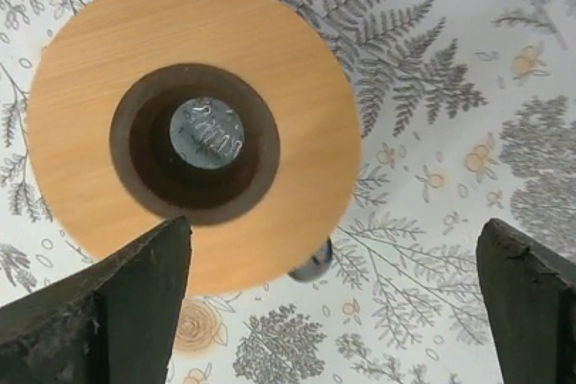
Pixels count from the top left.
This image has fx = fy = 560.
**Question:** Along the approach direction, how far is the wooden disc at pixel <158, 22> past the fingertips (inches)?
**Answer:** 3.1 inches forward.

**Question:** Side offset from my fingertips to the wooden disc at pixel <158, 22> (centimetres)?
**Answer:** Estimate: 5.9 centimetres to the left.

